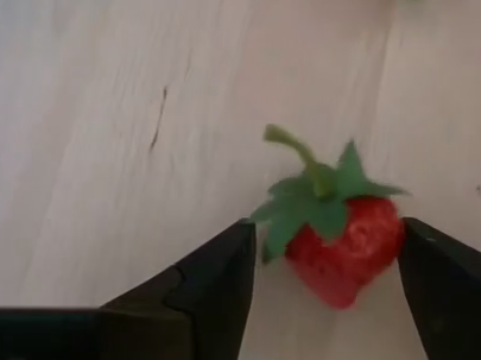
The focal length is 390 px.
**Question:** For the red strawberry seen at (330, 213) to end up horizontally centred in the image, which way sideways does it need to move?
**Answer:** left

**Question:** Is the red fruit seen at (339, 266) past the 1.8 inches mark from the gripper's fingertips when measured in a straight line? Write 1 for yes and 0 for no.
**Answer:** 0

